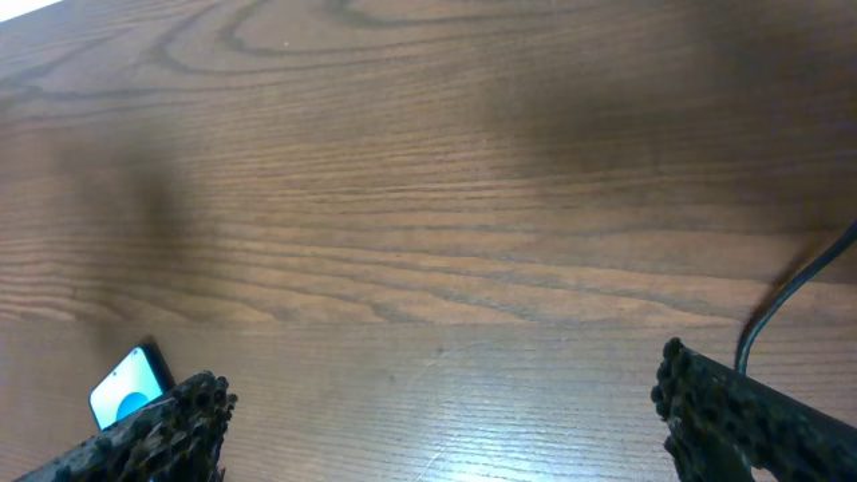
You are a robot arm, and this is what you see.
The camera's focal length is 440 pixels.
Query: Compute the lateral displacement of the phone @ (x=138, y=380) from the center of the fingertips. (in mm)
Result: left by 228 mm
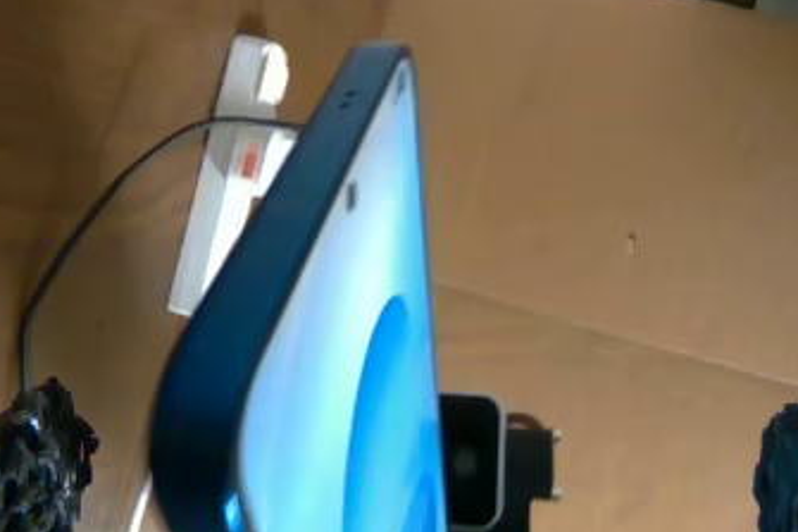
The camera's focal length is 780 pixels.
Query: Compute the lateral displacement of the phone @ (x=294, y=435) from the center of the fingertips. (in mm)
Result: left by 12 mm
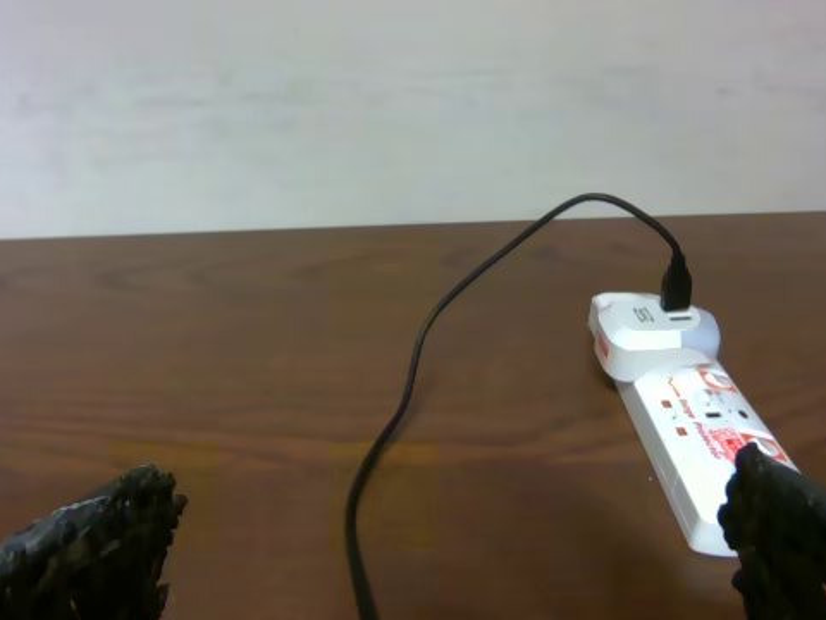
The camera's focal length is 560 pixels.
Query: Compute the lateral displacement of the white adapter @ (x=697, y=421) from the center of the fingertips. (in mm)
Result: right by 143 mm
